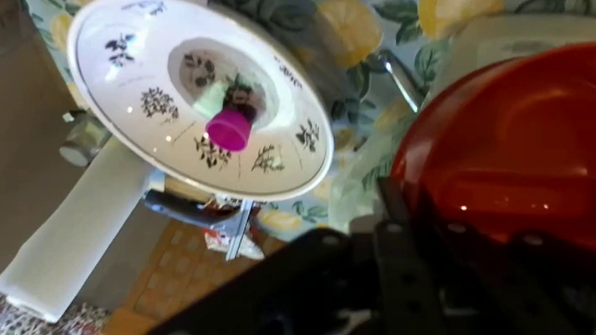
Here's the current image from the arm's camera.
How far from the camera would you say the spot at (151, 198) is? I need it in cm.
83.2 cm
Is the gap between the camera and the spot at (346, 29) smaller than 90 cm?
Yes
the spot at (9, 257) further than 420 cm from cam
No
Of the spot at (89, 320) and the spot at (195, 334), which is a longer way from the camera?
The spot at (89, 320)
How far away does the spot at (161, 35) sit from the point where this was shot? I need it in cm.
53.2 cm
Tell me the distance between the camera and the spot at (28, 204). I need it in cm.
198.7 cm
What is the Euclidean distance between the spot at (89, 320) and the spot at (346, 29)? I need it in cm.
170.4 cm
